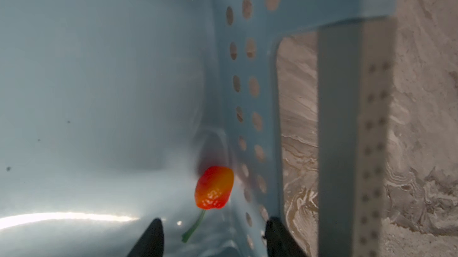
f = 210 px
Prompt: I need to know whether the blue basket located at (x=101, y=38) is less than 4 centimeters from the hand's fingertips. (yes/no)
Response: No.

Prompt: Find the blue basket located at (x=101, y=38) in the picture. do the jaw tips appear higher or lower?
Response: Lower.

